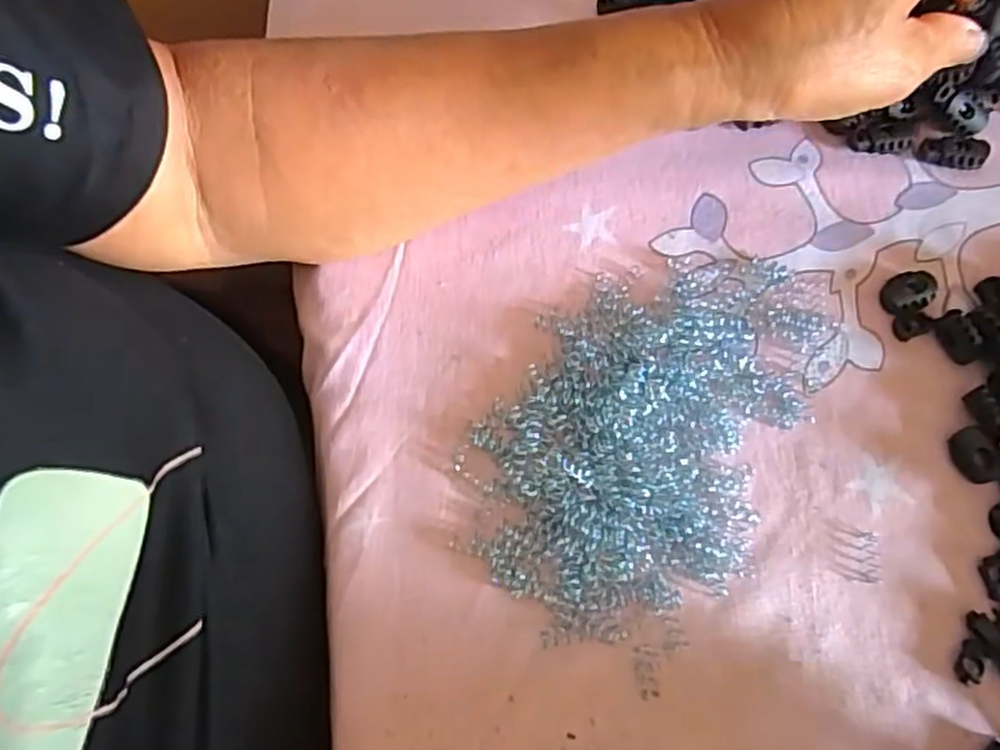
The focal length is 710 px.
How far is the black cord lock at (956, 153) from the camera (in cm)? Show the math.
Opposite edges: (915, 149), (989, 155)
True span ≈ 3.4 cm
Span in pixels = sqrt((989 - 915)^2 + (155 - 149)^2) = 74 px
Depth = focal length * true span / span in pixels = 710 * 3.4 / 74 = 32.6 cm
